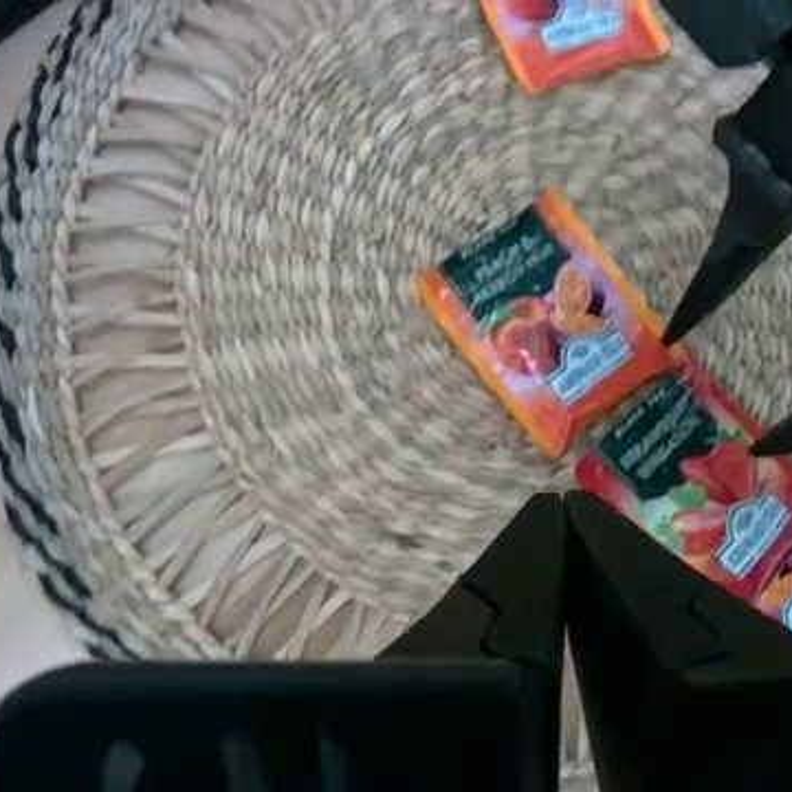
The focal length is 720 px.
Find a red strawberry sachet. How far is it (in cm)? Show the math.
Position in the image: (724, 504)
Endpoints: (627, 411), (782, 566)
Apparent size = √((782 − 627)² + (566 − 411)²) = 219 px
Actual size ≈ 7.4 cm
Distance = focal length × actual size / apparent size = 720 × 7.4 / 219 = 24.3 cm
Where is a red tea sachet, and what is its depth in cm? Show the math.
Position in the image: (568, 40)
Endpoints: (502, 47), (667, 47)
Apparent size = 667 − 502 = 165 px
Actual size ≈ 6.4 cm
Distance = focal length × actual size / apparent size = 720 × 6.4 / 165 = 27.9 cm
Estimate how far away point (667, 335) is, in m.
0.24
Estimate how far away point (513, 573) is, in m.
0.08
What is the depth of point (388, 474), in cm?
22.8
